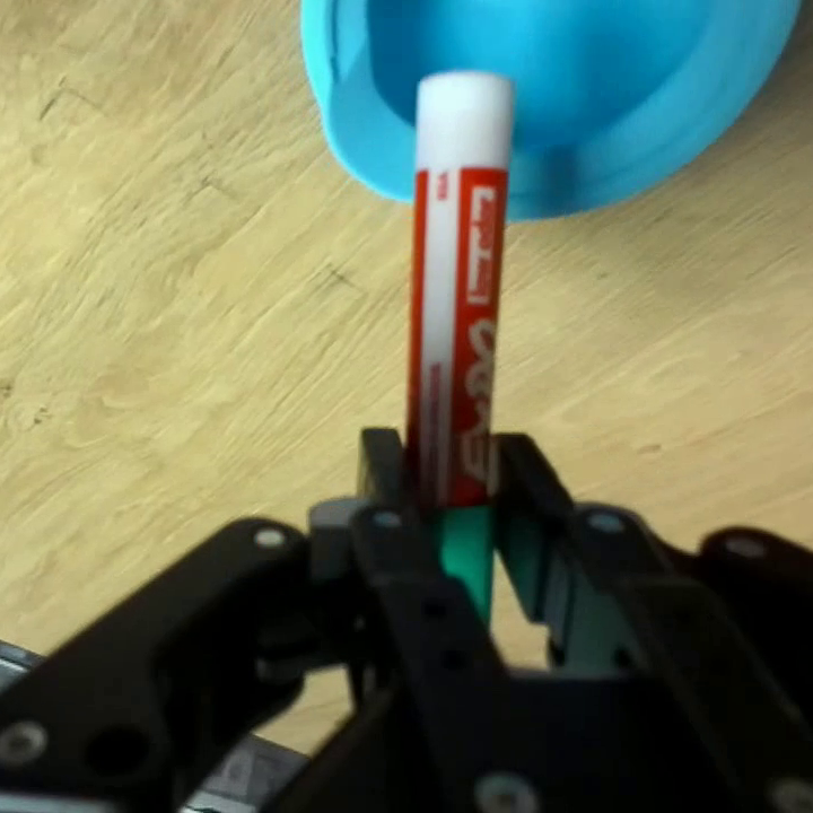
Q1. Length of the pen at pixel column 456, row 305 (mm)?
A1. It measures roughly 79 mm.

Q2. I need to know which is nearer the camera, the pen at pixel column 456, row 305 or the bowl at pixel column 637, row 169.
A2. The pen is in front.

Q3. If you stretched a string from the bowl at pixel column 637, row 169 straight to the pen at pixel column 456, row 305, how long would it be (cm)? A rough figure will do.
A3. That's roughly 7 cm.

